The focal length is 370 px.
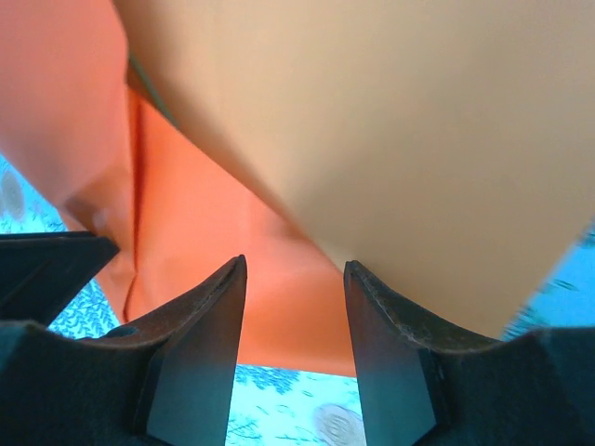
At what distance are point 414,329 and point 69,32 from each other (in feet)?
0.76

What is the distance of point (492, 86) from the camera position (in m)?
0.11

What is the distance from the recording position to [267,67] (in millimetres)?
153

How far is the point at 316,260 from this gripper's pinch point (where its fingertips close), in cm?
1.4

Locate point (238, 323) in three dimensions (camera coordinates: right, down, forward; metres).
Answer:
(-0.022, 0.037, 0.130)

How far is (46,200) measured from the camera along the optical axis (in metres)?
0.26

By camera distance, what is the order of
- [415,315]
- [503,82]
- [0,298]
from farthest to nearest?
[0,298] > [503,82] > [415,315]

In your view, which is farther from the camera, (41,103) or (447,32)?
(41,103)

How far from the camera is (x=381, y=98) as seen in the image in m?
0.13

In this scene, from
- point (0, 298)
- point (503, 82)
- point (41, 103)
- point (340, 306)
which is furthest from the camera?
point (41, 103)

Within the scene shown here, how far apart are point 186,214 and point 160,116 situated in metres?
0.05

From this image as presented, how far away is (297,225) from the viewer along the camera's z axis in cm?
16.2

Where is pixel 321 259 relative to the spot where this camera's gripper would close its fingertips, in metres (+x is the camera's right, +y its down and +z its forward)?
(0.011, -0.003, 0.009)

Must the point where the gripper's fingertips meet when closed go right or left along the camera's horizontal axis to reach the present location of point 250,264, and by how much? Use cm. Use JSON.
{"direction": "left", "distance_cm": 2.2}

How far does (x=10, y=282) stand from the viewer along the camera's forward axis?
0.18 metres

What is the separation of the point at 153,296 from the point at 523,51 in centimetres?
21.7

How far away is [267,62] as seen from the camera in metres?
0.15

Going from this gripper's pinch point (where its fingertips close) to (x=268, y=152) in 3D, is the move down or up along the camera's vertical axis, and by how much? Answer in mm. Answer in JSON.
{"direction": "up", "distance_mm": 49}

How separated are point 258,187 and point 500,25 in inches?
4.25

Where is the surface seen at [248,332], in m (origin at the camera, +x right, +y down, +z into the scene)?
(-0.026, 0.058, 0.190)

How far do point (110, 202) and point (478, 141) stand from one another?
19.0cm

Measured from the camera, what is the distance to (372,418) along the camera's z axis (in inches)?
3.76

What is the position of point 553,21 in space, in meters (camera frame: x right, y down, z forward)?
(0.071, -0.056, 0.101)

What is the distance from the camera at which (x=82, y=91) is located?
20.1 cm

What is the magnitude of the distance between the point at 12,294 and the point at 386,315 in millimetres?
192

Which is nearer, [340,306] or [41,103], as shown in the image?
[340,306]

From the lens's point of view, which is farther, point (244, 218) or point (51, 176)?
point (51, 176)
